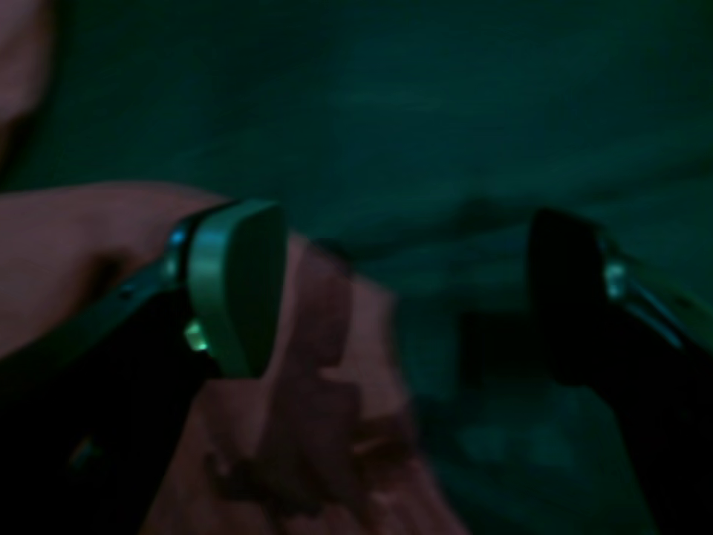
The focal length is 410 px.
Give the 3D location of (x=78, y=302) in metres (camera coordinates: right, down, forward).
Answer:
(-0.100, 0.013, 0.159)

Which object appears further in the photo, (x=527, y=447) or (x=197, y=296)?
(x=527, y=447)

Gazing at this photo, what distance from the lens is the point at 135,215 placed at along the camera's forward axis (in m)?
0.163

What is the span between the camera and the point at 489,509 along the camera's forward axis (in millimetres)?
145

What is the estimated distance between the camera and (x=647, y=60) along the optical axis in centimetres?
14.3

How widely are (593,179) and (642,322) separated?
0.103m

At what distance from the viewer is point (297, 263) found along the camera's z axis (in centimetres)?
16.0

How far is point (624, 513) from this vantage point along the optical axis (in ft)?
0.449

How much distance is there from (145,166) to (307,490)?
0.458 ft

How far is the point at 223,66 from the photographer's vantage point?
0.169 metres

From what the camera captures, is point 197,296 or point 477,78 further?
point 477,78

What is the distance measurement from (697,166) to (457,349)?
0.373ft

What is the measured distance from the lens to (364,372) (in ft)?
0.506

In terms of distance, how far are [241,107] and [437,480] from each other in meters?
0.162

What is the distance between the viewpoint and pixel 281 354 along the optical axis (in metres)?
0.159

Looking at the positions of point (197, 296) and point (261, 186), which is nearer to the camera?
point (197, 296)

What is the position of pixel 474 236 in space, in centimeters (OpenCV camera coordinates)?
(4.5, -1.2, 15.0)

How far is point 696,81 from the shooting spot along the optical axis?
140 mm

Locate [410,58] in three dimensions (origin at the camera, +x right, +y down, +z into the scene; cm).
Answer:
(2.1, -8.2, 15.7)

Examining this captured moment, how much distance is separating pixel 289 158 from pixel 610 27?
0.134m

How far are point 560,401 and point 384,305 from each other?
74 mm
